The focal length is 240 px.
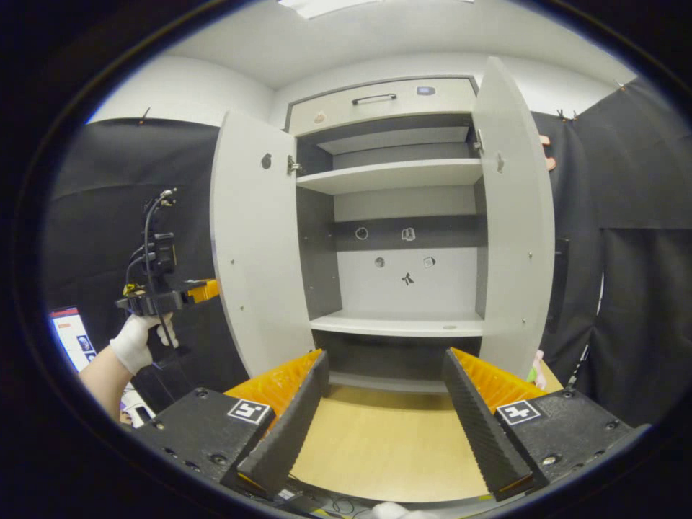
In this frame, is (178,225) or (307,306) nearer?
(307,306)

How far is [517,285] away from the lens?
0.244 m

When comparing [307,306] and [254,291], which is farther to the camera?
[307,306]

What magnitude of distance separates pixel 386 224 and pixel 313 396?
69.5cm

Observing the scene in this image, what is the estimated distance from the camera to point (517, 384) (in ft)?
0.237

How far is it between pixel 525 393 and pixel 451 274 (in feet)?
2.236

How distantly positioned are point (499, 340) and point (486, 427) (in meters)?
0.327

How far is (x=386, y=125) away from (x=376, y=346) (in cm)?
76.2

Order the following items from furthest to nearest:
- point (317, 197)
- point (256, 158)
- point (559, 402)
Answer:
point (317, 197) → point (256, 158) → point (559, 402)

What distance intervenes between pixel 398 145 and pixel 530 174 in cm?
55.8

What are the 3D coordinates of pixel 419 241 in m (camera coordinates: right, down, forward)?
(0.228, -0.067, 0.720)

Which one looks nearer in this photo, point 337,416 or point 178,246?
point 337,416

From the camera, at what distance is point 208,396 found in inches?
2.79

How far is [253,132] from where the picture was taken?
38.0 cm

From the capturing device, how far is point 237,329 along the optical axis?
0.381 metres

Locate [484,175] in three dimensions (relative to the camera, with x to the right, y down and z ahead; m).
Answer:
(0.254, -0.190, 0.370)

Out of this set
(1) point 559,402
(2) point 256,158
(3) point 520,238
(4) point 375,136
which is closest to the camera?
(1) point 559,402

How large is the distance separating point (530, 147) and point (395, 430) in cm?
73.3

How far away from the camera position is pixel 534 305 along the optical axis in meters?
0.187

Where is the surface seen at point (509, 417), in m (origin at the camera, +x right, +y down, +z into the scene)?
(0.057, 0.063, 0.051)

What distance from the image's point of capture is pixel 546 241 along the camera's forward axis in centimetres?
16.5

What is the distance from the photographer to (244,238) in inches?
16.05

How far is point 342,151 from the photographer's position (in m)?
0.696
